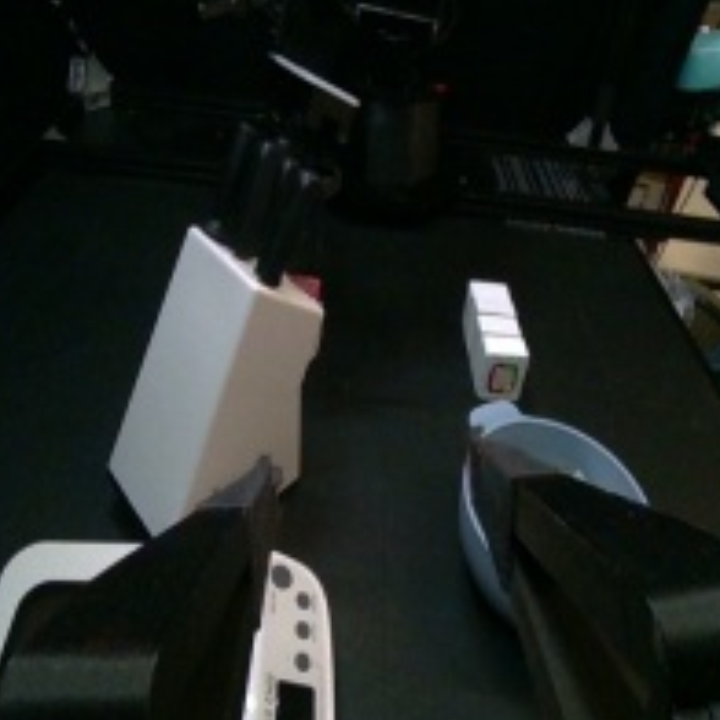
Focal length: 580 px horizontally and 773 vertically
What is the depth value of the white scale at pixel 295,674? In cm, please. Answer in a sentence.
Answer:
The distance between the lens and the white scale at pixel 295,674 is 29.6 cm.
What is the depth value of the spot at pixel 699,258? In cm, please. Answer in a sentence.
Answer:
The distance between the lens and the spot at pixel 699,258 is 111.6 cm.
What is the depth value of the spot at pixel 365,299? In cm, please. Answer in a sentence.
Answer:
The distance between the lens and the spot at pixel 365,299 is 56.7 cm.
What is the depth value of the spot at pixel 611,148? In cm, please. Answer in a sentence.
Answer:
The distance between the lens and the spot at pixel 611,148 is 85.4 cm.
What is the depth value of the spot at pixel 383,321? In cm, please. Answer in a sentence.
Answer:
The distance between the lens and the spot at pixel 383,321 is 54.6 cm.
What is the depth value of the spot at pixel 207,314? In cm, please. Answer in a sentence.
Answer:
The distance between the lens and the spot at pixel 207,314 is 33.2 cm.
